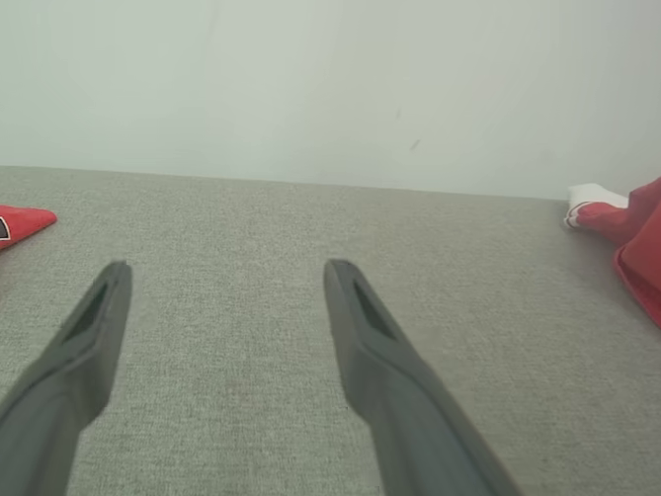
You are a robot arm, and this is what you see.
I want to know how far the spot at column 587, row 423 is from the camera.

From the lens, the spot at column 587, row 423 is about 257mm away.

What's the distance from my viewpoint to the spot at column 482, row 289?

The camera is separated from the spot at column 482, row 289 by 337mm.

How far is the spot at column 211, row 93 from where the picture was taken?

The spot at column 211, row 93 has a depth from the camera of 563mm.

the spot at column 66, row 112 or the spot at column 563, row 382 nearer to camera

Looking at the spot at column 66, row 112 and the spot at column 563, row 382, the camera sits closer to the spot at column 563, row 382.

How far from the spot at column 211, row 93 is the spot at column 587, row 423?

Between the spot at column 587, row 423 and the spot at column 211, row 93, the distance is 490mm.

